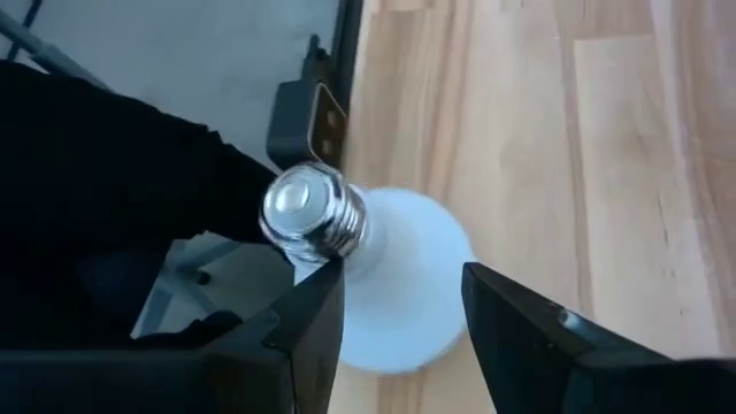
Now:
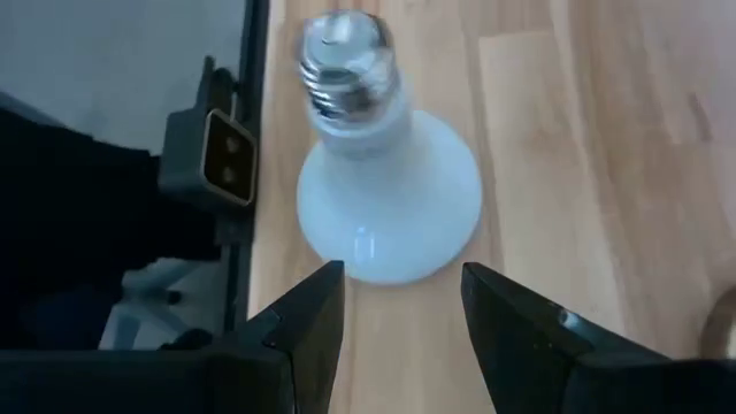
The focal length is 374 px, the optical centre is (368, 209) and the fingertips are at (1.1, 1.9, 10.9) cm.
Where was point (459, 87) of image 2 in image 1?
[552, 87]
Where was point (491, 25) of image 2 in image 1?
[589, 28]
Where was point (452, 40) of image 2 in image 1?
[546, 42]
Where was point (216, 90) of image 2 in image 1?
[321, 65]
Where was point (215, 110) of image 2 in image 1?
[322, 83]
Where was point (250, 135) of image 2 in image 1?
[344, 113]
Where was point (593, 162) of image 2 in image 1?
[691, 167]
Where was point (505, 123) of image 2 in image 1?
[598, 124]
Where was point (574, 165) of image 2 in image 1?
[670, 168]
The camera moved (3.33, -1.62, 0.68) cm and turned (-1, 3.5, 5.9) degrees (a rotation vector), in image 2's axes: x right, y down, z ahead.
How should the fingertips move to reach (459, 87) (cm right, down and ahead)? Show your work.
Same point in image 1: (552, 87)
Lens distortion: small
With the camera's turn undone = (552, 87) rotated by (1, -3.5, -5.9) degrees = (512, 66)
Disparity in x = 512 − 459 = 53 px
Pixels from centre = 512 − 368 = 144 px
Depth = (focal length × move right − pixels from centre × move ahead) ÷ disparity = (374 × 3.33 − 144 × 0.68) ÷ 53 = (1245.42 − 97.92) ÷ 53 = 1147.5 ÷ 53 = 21.7 cm
Right of the camera = (x − centre x) × depth ÷ focal length = (459 − 368) × 21.7 ÷ 374 = 5.3 cm
Down from the camera = (y − centre y) × depth ÷ focal length = (87 − 209) × 21.7 ÷ 374 = -7.1 cm
From the fingertips = (right, down, depth) − fingertips = (5.3, -7.1, 21.7) − (1.1, 1.9, 10.9) = (4.2, -9.0, 10.8) cm
If I closed now, would that point be between the fingertips? no
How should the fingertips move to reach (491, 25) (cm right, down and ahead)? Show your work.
Same point in image 1: (589, 28)
Lens distortion: small
With the camera's turn undone = (589, 28) rotated by (1, -3.5, -5.9) degrees = (542, 6)
Disparity in x = 542 − 491 = 51 px
Pixels from centre = 542 − 368 = 174 px
Depth = (focal length × move right − pixels from centre × move ahead) ÷ disparity = (374 × 3.33 − 174 × 0.68) ÷ 51 = (1245.42 − 118.32) ÷ 51 = 1127.1 ÷ 51 = 22.1 cm
Right of the camera = (x − centre x) × depth ÷ focal length = (491 − 368) × 22.1 ÷ 374 = 7.3 cm
Down from the camera = (y − centre y) × depth ÷ focal length = (25 − 209) × 22.1 ÷ 374 = -10.9 cm
From the fingertips = (right, down, depth) − fingertips = (7.3, -10.9, 22.1) − (1.1, 1.9, 10.9) = (6.2, -12.8, 11.2) cm
If I closed now, would that point be between the fingertips? no
